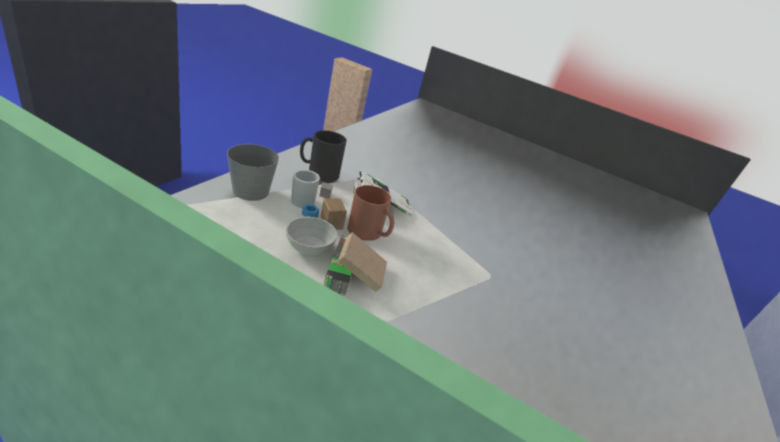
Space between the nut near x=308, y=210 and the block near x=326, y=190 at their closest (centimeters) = 6.8
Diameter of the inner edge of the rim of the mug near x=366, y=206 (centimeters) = 7.3
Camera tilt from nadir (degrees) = 58
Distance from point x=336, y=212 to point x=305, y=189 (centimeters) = 9.6
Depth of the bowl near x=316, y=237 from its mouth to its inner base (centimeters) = 3.3
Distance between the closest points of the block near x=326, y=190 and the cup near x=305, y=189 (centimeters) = 2.1
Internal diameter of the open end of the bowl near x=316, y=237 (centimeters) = 9.3
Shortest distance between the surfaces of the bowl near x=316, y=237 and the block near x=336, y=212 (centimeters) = 2.6
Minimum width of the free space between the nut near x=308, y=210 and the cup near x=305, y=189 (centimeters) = 0.9
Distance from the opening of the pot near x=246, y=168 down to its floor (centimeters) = 8.5
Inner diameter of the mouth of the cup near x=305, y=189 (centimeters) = 4.9
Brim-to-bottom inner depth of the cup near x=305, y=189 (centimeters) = 6.4
